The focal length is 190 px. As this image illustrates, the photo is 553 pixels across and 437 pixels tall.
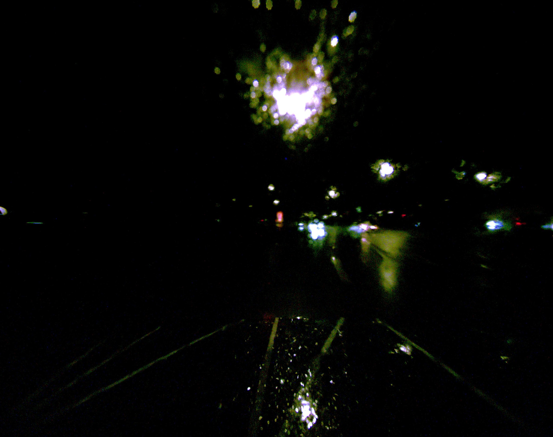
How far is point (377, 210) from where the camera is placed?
1406 inches

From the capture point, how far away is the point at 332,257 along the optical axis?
27.8ft

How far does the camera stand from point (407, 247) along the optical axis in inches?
437

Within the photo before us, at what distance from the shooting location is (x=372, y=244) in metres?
12.7

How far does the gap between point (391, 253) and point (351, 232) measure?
17.0 m

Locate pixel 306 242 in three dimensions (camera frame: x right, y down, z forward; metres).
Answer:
(2.11, 1.58, 14.38)

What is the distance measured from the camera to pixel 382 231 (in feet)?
87.4

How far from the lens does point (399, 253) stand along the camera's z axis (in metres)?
9.32

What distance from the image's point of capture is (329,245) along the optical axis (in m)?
12.6

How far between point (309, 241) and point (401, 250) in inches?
246

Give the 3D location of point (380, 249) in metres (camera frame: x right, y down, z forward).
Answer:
(5.79, 1.60, 10.89)

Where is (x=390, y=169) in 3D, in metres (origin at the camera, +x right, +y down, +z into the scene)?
(19.50, -8.79, 33.54)

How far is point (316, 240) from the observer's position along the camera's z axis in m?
15.6

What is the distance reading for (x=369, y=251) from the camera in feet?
33.1

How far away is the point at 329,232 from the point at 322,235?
5680 mm
